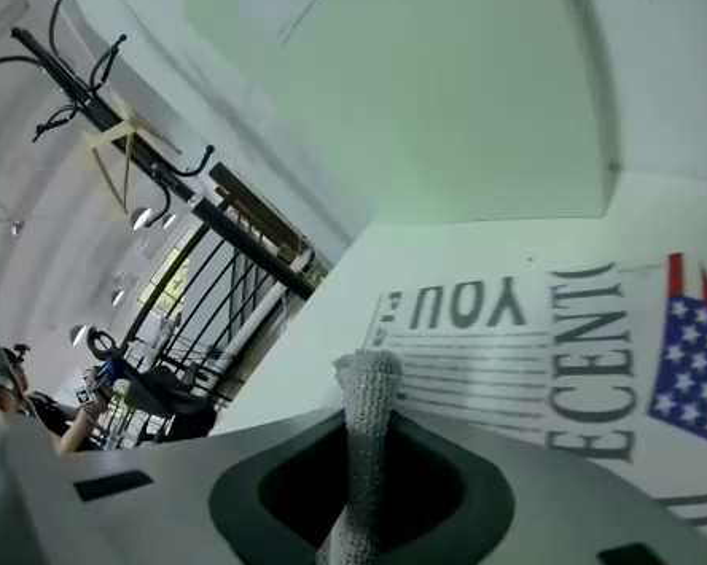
Give the depth of the surface at (x=526, y=290) relative to the camera.
about 97 mm
In terms of distance from the camera, does the surface at (x=386, y=72) exceed the surface at (x=413, y=438)? Yes or no?
yes
camera to the surface at (x=370, y=80) distance pls
about 134 mm
Give me the range from the camera to the surface at (x=481, y=285).
about 116 mm
depth of the surface at (x=556, y=258)
about 126 mm
Measure the surface at (x=413, y=438) to the surface at (x=343, y=276), straight line.
about 229 mm
Distance, the surface at (x=370, y=80) to the surface at (x=386, y=72)?
about 14 mm
